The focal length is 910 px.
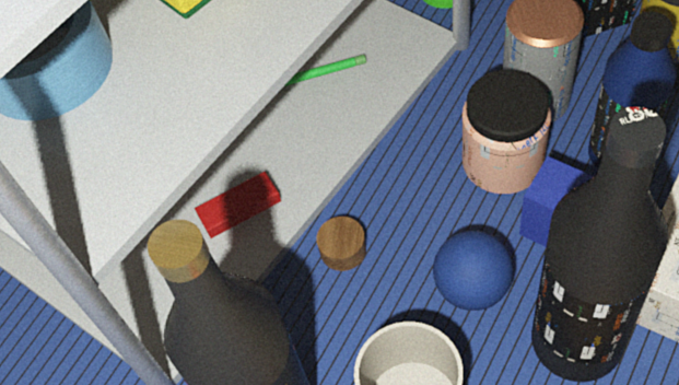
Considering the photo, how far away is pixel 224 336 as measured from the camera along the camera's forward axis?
549 mm

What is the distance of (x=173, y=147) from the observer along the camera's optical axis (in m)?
0.644

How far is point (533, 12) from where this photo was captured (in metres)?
0.782

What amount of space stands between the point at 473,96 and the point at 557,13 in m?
0.102

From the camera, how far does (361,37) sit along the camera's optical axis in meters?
0.932

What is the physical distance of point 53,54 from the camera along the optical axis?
637 mm

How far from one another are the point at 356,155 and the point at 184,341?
1.127 feet

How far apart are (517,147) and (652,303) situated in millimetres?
167

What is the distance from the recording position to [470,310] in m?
0.750

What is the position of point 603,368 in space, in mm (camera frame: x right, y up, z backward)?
(207, -138, -712)

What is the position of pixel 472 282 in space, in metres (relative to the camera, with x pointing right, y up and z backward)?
(0.107, -0.072, -0.727)

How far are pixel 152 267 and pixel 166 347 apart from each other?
0.804 feet

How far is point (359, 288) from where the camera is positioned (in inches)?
31.47

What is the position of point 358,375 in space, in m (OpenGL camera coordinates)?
(0.014, -0.135, -0.672)

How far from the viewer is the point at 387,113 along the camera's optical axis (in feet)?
2.883

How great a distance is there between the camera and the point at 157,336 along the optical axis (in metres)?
0.783
